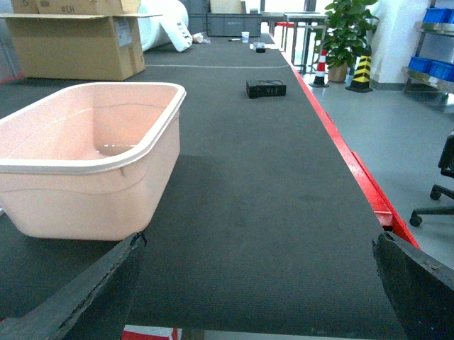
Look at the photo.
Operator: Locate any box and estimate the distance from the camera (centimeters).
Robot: (86, 166), 28.9 centimetres
